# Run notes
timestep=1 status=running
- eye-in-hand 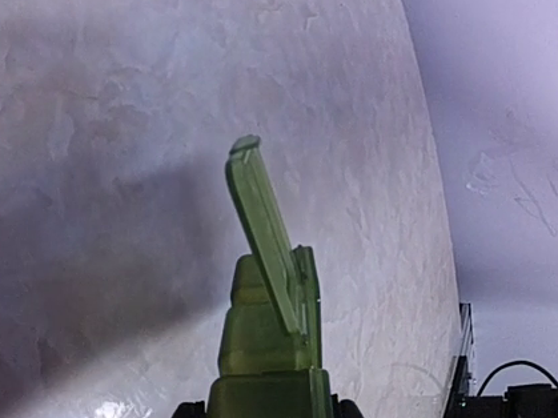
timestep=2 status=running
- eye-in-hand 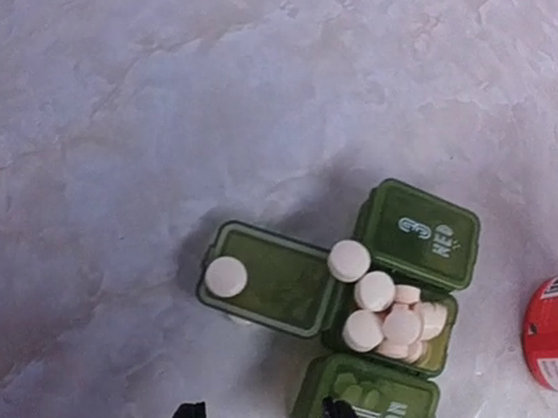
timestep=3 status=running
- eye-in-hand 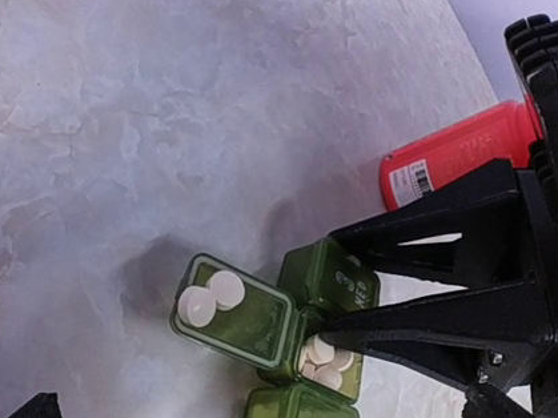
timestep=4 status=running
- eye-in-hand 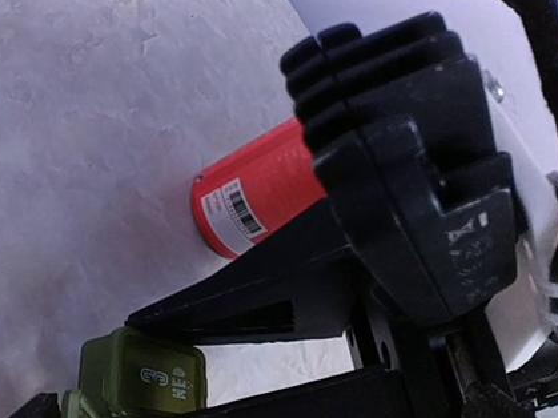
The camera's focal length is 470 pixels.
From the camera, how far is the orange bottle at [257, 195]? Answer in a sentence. It's roughly 20.7 centimeters from the lens.
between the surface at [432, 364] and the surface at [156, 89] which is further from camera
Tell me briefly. The surface at [156, 89], by depth.
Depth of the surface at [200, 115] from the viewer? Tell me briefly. Somewhere near 26.7 centimeters.
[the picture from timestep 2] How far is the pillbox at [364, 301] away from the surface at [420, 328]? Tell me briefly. Estimated: 1.9 centimeters.
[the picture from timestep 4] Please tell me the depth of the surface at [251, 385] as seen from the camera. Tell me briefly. 21.0 centimeters.
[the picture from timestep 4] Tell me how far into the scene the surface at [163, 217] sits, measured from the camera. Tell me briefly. Roughly 20.8 centimeters.
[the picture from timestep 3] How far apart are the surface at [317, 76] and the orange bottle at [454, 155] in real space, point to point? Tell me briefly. Looks like 8.7 centimeters.
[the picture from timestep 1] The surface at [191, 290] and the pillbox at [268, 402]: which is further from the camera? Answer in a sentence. The surface at [191, 290] is the farther one.
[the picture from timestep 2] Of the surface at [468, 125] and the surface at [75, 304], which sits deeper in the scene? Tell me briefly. Farther: the surface at [468, 125]
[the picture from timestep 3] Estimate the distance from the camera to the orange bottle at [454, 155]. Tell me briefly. Approximately 23.3 centimeters.
